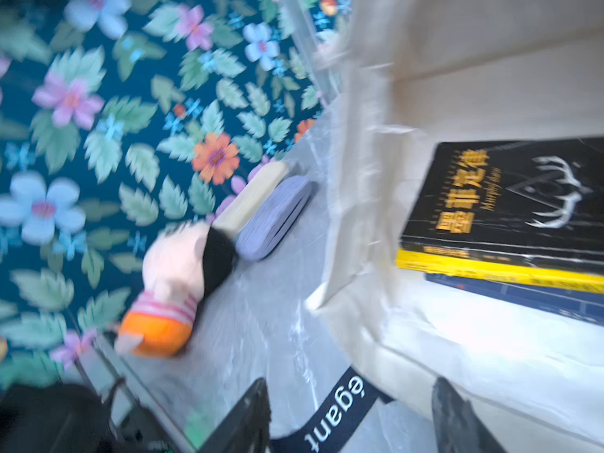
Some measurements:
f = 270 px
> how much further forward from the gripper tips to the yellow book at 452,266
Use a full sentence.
Depth-wise, along the approach, the yellow book at 452,266 lies in front of the fingers by 5.5 inches.
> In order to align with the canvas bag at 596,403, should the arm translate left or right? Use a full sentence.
From the hand's current position, the canvas bag at 596,403 is to the right.
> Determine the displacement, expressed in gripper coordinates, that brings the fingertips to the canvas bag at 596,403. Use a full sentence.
The gripper should go 6.3 inches right, 3.1 inches down and 2.0 inches forward.
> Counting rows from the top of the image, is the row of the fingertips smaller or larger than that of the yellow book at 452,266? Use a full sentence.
The row number is larger for the fingertips.
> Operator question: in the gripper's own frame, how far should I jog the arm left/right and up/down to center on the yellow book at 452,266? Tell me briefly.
Shift 3.7 inches right and 1.5 inches down.
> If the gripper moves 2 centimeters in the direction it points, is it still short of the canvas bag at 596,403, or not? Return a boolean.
true
